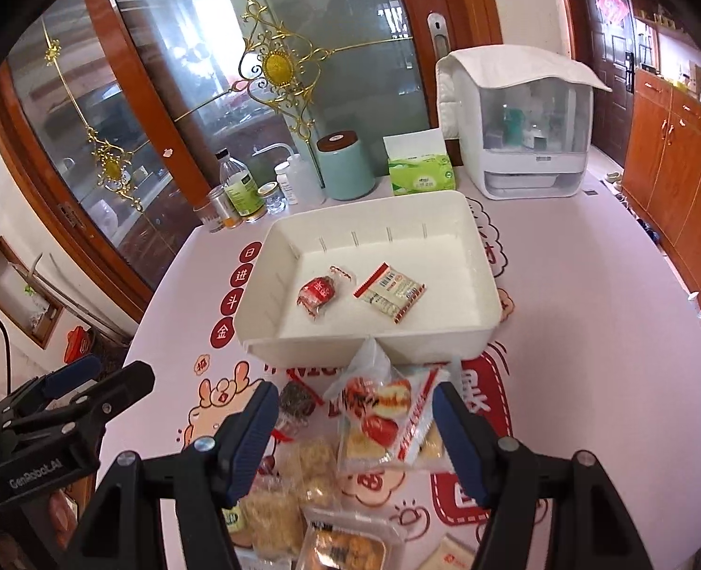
### Tell me how far into the scene the white packet at (x=389, y=292) sits, measured from the camera.
Options: 398 mm | 202 mm | 785 mm
398 mm

### The red packet at (x=318, y=292) and the orange-yellow biscuit pack at (x=343, y=558): which is further from the camera?
Options: the orange-yellow biscuit pack | the red packet
the red packet

### Range to the white appliance at (x=526, y=126)?
Options: 831 mm | 382 mm
382 mm

### Can you tell if the printed tablecloth at (x=590, y=362) is more than 600 mm away from the camera?
Options: No | Yes
No

### Distance of the spot at pixel (x=501, y=341) from the lens?
Options: 2101 mm | 321 mm | 1123 mm | 600 mm
321 mm

### How far away from the viewer does the spot at pixel (x=225, y=332) sit?
Options: 458 mm | 227 mm
458 mm

### the camera and the spot at pixel (x=496, y=215) less than 800 mm apart?
Options: Yes | No
Yes

